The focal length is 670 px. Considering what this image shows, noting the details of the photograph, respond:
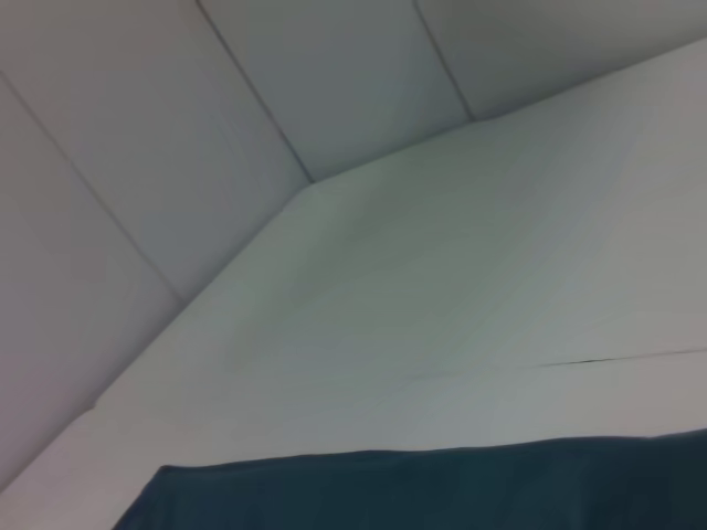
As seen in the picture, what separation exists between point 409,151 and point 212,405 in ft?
1.86

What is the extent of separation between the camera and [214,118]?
1.15 metres

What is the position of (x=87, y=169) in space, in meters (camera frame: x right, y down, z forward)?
(-0.397, -0.143, 0.985)

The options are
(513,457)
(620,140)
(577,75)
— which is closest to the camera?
(513,457)

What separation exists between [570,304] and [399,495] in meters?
0.20

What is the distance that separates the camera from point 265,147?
4.015 ft

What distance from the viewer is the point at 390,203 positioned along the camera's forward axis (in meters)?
0.93

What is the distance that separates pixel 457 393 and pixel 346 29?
28.71 inches

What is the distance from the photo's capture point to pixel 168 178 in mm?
1079

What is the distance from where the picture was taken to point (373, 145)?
1157 mm

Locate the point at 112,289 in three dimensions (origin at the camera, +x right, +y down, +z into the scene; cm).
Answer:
(-36.5, 3.3, 99.3)

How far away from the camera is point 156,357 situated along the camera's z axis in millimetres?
936

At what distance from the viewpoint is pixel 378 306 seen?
0.69m

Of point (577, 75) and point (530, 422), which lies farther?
point (577, 75)

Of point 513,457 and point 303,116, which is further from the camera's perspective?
point 303,116

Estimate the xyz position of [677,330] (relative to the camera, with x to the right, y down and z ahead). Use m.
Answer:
(0.200, 0.040, 0.425)

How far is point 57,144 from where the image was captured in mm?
956

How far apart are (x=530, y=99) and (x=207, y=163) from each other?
53.4cm

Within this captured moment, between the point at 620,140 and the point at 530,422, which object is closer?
the point at 530,422

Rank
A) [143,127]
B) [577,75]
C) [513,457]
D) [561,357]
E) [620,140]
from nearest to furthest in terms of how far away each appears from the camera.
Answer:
[513,457], [561,357], [620,140], [577,75], [143,127]

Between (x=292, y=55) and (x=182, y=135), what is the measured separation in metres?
0.23

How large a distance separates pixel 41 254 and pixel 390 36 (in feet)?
1.95

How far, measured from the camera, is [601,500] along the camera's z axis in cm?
34.7
